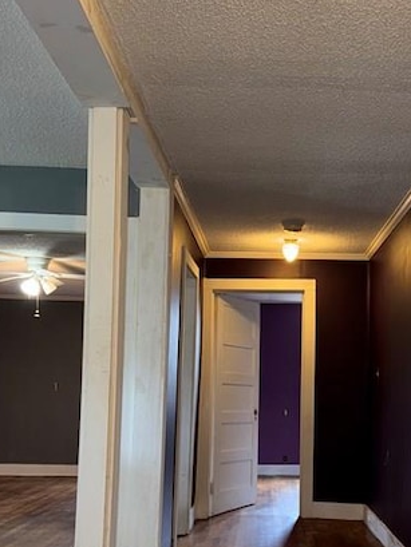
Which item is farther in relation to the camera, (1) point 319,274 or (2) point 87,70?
(1) point 319,274

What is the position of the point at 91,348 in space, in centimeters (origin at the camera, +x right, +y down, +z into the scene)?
(-41, 28, 246)

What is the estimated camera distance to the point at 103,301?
2.49 metres

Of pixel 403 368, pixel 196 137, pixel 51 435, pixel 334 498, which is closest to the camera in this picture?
pixel 196 137

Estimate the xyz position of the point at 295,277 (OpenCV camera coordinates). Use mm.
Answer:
(787, 43, 5750)

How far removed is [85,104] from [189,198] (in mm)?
1644

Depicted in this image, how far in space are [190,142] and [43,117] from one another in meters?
0.67

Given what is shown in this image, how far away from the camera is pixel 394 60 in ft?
7.97

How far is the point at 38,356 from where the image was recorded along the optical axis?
8.77 m

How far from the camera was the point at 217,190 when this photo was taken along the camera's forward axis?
13.4 feet

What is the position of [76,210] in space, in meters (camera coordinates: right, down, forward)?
(-0.69, -0.32, 3.77)

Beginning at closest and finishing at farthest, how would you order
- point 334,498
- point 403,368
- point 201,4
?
point 201,4, point 403,368, point 334,498

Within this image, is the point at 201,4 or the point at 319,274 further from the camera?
the point at 319,274

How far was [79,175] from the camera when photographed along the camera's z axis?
382 centimetres

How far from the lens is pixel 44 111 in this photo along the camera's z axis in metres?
3.15

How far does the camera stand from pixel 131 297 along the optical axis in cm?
362

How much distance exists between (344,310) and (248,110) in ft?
10.1

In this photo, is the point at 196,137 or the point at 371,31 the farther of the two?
the point at 196,137

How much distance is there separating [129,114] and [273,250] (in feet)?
9.99

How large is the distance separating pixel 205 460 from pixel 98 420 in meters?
3.20

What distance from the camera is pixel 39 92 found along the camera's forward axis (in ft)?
9.77

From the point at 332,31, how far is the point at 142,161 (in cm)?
123

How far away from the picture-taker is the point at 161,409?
3.48 m
